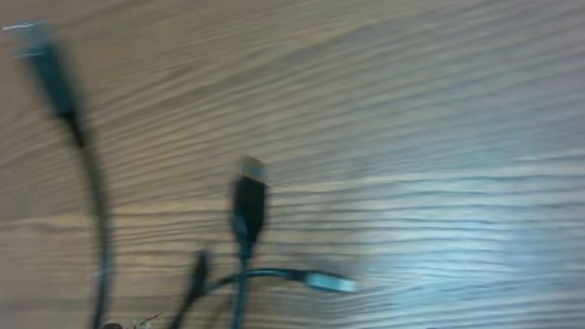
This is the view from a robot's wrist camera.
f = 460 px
### What's the camera's distance to the surface at (58, 233)? Answer in cm. Answer in a sentence.
The surface at (58, 233) sits about 39.5 cm away.

### Okay, the surface at (4, 187) versus the surface at (215, 177): which one's closer to the camera? Answer in a sentence.
It looks like the surface at (215, 177) is nearer.

### Going by depth from the camera, is the surface at (173, 156) the nearer one relative to the surface at (315, 189)? (yes/no)
No.

### In this picture, how far from the camera is the surface at (83, 236)? Answer in cm. Tell me briefly.
38.5 cm or so.

### Can you tell how far the surface at (30, 223) is from the camera? Answer in cm. Answer in a sentence.
I'd say 41.1 cm.

